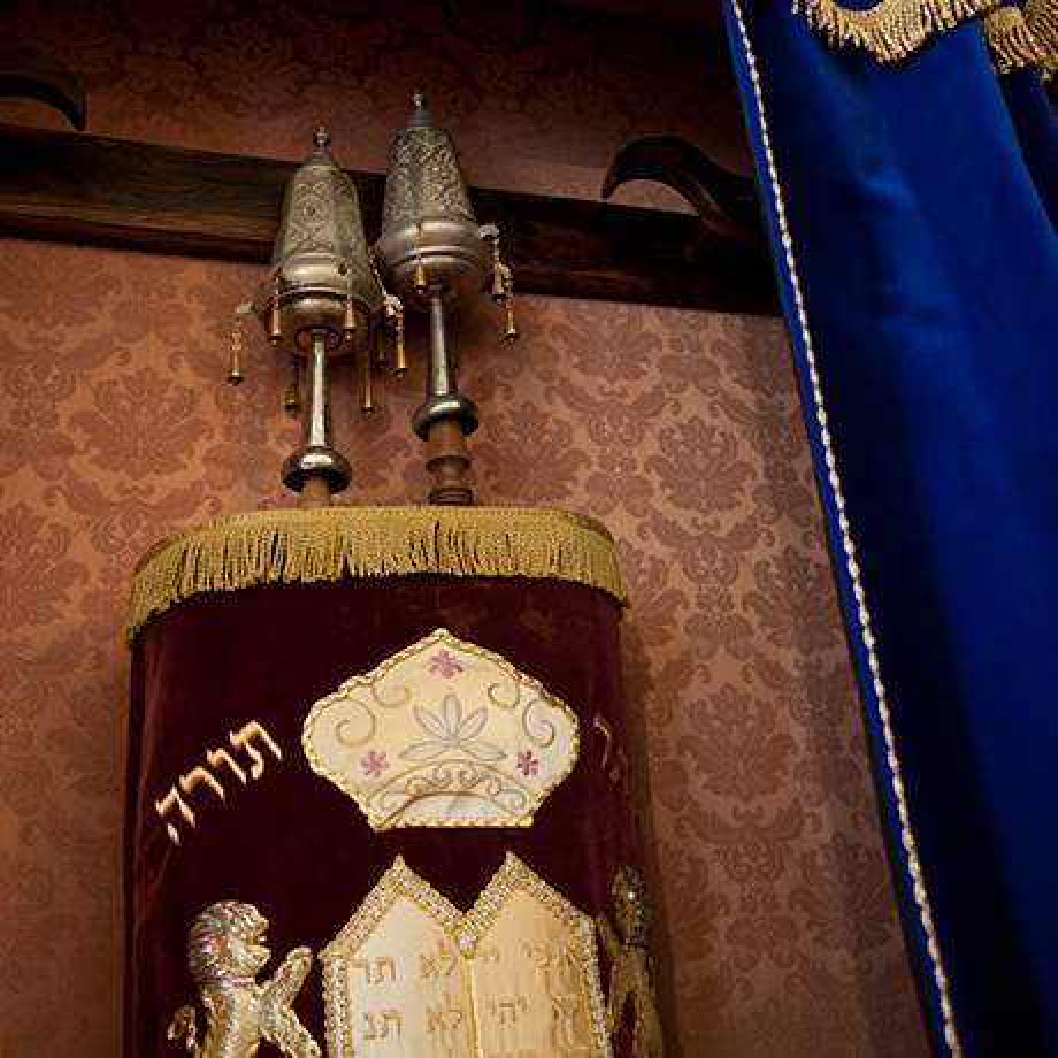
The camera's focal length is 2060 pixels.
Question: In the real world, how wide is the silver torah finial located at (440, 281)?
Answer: It measures about 0.3 feet.

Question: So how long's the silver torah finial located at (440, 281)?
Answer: Roughly 1.0 feet.

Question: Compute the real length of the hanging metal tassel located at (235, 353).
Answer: I'd say 0.2 feet.

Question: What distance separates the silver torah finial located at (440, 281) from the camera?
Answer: I'd say 5.0 feet.

